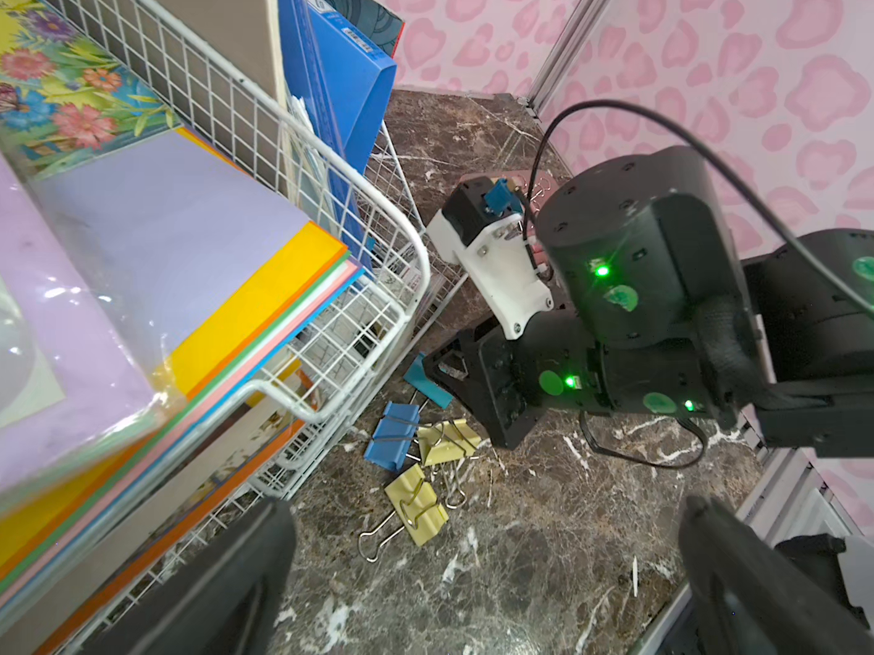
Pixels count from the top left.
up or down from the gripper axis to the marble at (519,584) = down
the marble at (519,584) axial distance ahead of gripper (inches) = 5.7
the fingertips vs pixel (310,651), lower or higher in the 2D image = higher
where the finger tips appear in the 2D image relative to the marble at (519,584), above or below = above
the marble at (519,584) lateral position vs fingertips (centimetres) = right 2.8
